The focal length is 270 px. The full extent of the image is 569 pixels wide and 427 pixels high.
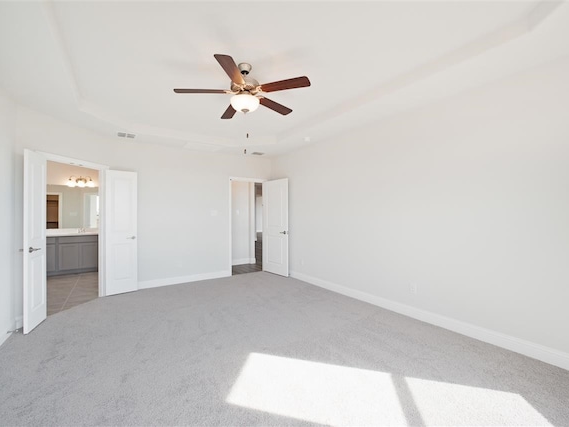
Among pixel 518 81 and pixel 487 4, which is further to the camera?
pixel 518 81

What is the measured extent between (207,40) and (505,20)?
7.47 feet

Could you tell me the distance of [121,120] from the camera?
12.7 feet

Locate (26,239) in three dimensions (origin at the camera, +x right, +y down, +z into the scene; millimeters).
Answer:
(-2836, 286, 2864)

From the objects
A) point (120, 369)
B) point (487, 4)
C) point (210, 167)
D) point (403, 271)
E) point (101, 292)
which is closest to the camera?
point (487, 4)

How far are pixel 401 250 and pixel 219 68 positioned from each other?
3.07m

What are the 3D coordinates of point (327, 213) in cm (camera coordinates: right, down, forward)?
(75, 0, 474)

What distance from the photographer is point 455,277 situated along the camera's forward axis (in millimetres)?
3044

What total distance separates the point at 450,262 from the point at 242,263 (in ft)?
16.7

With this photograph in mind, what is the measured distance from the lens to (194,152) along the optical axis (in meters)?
5.26

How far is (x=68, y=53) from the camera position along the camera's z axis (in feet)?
7.56

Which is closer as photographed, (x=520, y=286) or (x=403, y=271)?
(x=520, y=286)

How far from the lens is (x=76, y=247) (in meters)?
5.78

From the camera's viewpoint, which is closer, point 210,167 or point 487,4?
point 487,4

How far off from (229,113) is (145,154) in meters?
2.57

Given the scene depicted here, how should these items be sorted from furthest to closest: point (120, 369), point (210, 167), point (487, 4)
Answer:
point (210, 167) > point (120, 369) > point (487, 4)

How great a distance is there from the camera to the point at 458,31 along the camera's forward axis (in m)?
2.13

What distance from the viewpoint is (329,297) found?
4.24m

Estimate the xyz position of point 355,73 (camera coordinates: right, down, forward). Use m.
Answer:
(0.72, -1.43, 2.74)

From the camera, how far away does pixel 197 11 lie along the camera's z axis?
1889mm

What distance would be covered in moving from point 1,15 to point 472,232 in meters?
4.33

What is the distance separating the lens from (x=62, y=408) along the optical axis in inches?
70.0

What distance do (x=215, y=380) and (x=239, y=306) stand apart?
1.70m
